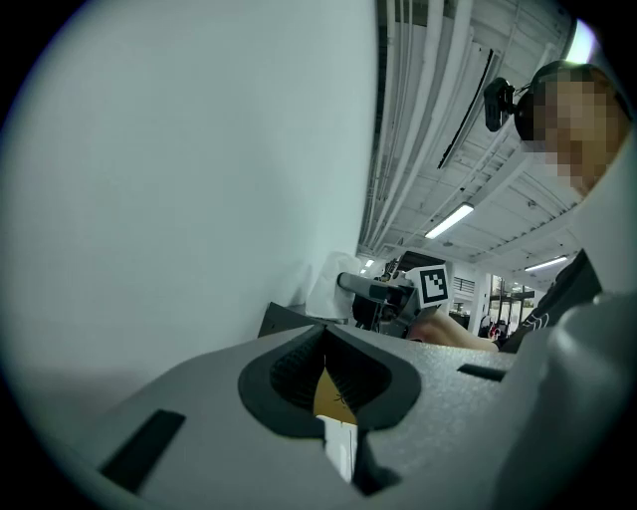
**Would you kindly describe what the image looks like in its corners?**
Dark, with black vignetting

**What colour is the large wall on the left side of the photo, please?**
The wall on the left is white.

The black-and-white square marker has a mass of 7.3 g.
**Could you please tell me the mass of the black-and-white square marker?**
The black-and-white square marker has a mass of 7.3 g.

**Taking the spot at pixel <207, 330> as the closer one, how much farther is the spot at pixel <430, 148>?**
1.003 metres

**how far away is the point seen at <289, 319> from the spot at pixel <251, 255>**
0.085 metres

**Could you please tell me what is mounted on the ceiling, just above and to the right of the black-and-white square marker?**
A light fixture

